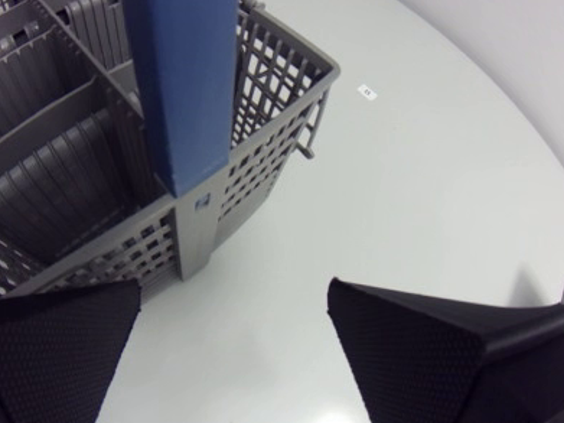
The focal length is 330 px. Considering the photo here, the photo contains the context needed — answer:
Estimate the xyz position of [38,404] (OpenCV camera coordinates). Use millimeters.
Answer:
(-46, 39, 42)

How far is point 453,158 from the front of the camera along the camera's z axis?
0.29m

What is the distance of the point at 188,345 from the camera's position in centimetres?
17.2

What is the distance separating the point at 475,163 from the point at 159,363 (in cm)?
33.3

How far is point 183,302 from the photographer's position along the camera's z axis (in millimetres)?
181

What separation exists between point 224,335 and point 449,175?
0.24 meters

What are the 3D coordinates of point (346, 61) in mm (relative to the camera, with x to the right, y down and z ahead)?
(71, -154, 311)

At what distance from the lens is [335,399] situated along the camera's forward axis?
0.588 feet

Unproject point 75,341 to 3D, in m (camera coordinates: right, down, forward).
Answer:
(-0.046, 0.030, 0.060)

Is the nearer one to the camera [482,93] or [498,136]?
[498,136]

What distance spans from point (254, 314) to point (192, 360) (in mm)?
46

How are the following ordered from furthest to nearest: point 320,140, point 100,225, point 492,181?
point 492,181
point 320,140
point 100,225

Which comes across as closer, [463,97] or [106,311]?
[106,311]

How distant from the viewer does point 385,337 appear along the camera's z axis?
7.3 cm

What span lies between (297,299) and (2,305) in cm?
17.1

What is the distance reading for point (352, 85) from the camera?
0.29 metres

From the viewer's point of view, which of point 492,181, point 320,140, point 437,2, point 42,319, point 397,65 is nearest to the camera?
point 42,319

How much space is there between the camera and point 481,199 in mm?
281

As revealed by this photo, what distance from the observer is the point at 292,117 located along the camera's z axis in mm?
121

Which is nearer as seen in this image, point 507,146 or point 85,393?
point 85,393

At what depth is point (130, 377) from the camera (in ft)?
0.51

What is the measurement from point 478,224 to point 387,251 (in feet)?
0.38

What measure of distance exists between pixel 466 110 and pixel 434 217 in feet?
0.58
